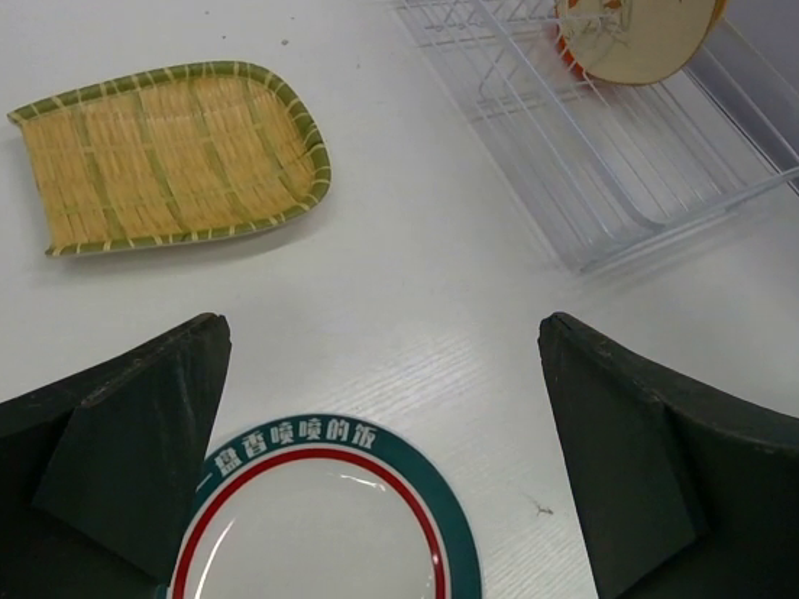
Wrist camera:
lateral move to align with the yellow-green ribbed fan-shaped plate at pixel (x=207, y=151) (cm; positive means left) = 15.4
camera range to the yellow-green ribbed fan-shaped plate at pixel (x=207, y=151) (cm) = 45.6
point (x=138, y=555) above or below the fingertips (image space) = below
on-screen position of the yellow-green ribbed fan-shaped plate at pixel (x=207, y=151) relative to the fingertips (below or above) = above
